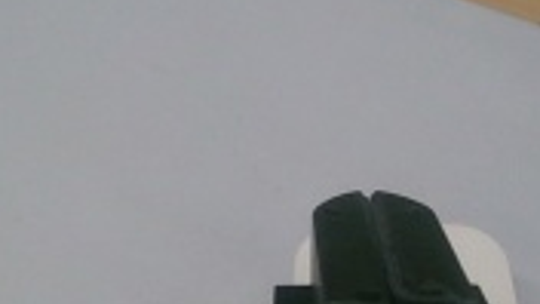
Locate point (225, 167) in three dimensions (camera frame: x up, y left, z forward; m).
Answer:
(-0.007, 0.019, 0.286)

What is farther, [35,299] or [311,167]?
[311,167]

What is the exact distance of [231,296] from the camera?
0.240m

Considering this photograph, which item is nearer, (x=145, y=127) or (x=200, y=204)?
(x=200, y=204)

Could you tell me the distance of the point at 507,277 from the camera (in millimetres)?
204

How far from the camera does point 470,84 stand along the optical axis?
1.035 feet

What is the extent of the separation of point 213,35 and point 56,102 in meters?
0.086

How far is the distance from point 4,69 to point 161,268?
0.154 metres

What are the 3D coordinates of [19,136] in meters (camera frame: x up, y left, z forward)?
(0.006, 0.112, 0.306)

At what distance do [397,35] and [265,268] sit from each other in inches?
6.17

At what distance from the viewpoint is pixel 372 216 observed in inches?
3.96

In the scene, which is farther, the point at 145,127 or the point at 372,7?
the point at 372,7

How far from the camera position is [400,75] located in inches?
12.71

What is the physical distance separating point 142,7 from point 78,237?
15.8 cm

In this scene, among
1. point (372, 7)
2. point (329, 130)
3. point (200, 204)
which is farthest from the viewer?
point (372, 7)

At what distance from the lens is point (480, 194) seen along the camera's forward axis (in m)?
0.268

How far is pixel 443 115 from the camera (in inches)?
11.89

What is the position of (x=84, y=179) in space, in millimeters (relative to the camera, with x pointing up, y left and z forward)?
(-12, 78, 284)

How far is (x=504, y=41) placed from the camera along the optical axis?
0.338m

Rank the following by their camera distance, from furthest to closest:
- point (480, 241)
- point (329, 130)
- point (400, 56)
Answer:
point (400, 56)
point (329, 130)
point (480, 241)

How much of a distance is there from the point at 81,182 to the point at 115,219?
0.089 ft

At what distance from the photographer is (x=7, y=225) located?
0.269 m

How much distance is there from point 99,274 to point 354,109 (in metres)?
0.135
